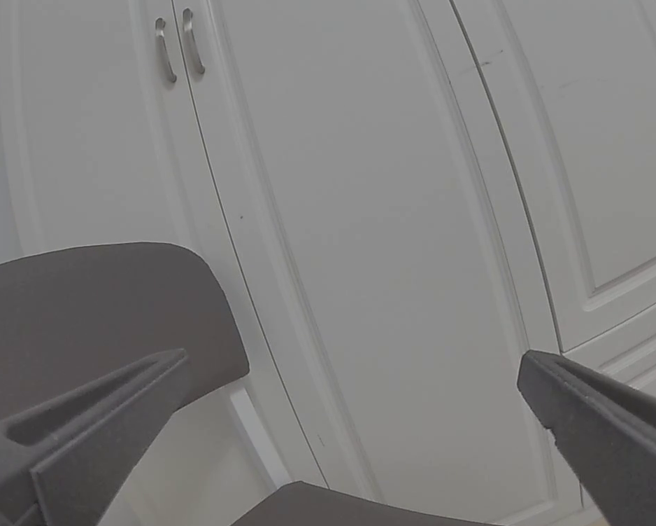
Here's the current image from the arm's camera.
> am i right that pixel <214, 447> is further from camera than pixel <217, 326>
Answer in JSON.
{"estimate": true}
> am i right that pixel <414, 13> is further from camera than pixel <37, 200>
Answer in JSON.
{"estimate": false}
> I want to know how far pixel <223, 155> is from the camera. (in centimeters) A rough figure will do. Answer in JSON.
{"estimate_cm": 48}
